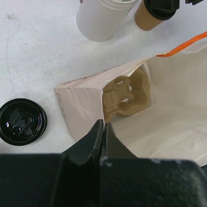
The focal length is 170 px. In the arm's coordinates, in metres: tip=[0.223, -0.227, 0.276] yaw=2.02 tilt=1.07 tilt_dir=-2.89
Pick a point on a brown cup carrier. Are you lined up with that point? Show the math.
Brown cup carrier: pixel (125, 95)
Where the gripper would land, going straight down: (71, 128)
Offset right in the picture ≈ 0.119 m
Offset up in the picture ≈ 0.078 m
Picture right, in the arm's axes = (cos(yaw), sin(yaw)) = (cos(2.02), sin(2.02)) = (-0.434, 0.901)
Picture up, in the arm's axes = (-sin(yaw), cos(yaw)) = (-0.901, -0.434)
Move = offset right · picture right + offset up · picture up = 0.119 · (-0.434, 0.901) + 0.078 · (-0.901, -0.434) = (-0.122, 0.073) m
Target = tip + move = (0.223, -0.227) + (-0.122, 0.073) = (0.101, -0.154) m
Distance to move = √((-0.122)² + 0.073²) = 0.142 m
Lined up (within 0.02 m)? 0.142 ≥ 0.02, so no
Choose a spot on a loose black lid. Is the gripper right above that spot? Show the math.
Loose black lid: pixel (21, 121)
Where the gripper would land, going straight down: (71, 128)
Offset right in the picture ≈ -0.102 m
Offset up in the picture ≈ 0.011 m
Picture right, in the arm's axes = (cos(yaw), sin(yaw)) = (cos(2.02), sin(2.02)) = (-0.434, 0.901)
Picture up, in the arm's axes = (-sin(yaw), cos(yaw)) = (-0.901, -0.434)
Move = offset right · picture right + offset up · picture up = -0.102 · (-0.434, 0.901) + 0.011 · (-0.901, -0.434) = (0.034, -0.097) m
Target = tip + move = (0.223, -0.227) + (0.034, -0.097) = (0.257, -0.324) m
Distance to move = √(0.034² + (-0.097)²) = 0.103 m
Lined up (within 0.02 m)? 0.103 ≥ 0.02, so no
